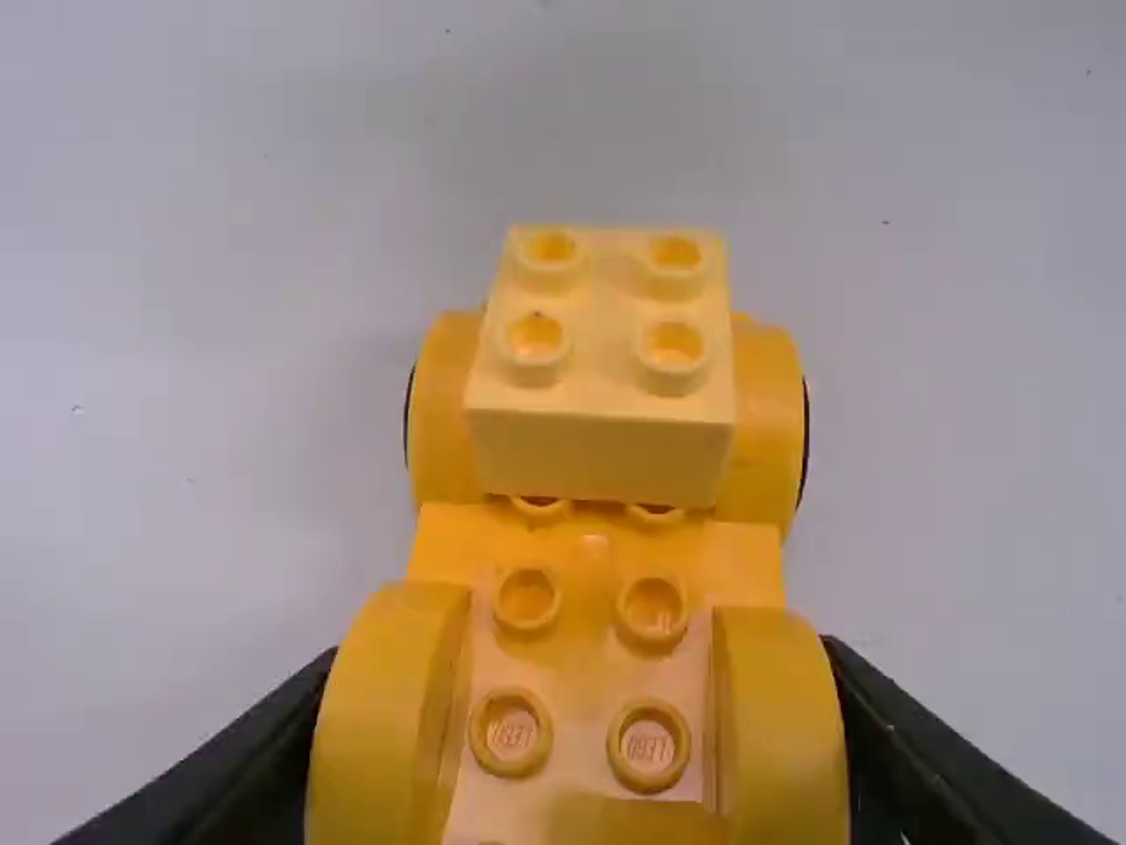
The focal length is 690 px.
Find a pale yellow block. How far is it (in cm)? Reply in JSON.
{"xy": [604, 453], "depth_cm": 8.5}
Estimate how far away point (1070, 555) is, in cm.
11.2
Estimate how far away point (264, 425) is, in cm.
13.7
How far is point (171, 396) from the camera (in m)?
0.143
